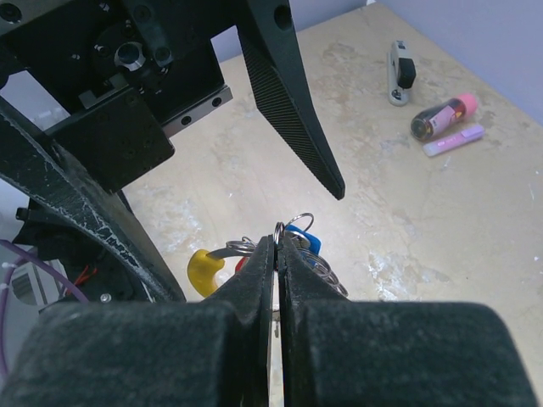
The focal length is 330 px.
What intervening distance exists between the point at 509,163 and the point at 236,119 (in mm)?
486

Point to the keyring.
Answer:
[205,269]

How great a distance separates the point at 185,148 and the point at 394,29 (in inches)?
21.54

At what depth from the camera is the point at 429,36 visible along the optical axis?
730mm

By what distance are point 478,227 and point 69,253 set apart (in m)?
0.573

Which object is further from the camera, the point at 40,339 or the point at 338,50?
the point at 338,50

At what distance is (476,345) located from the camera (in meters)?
0.032

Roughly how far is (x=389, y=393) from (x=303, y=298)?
0.051 metres

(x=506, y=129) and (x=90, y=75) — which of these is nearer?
(x=90, y=75)

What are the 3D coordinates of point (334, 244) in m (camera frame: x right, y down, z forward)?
(0.085, 0.054, 0.495)

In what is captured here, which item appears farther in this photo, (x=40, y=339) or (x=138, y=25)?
(x=138, y=25)

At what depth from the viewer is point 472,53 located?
66.8 centimetres

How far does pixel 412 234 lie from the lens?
1.653 feet

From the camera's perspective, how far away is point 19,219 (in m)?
0.331

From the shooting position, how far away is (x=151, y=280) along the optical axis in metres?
0.134

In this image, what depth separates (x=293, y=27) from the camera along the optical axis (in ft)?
0.440

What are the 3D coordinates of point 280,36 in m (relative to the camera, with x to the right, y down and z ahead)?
(0.001, -0.068, 0.132)

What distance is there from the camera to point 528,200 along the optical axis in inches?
21.04
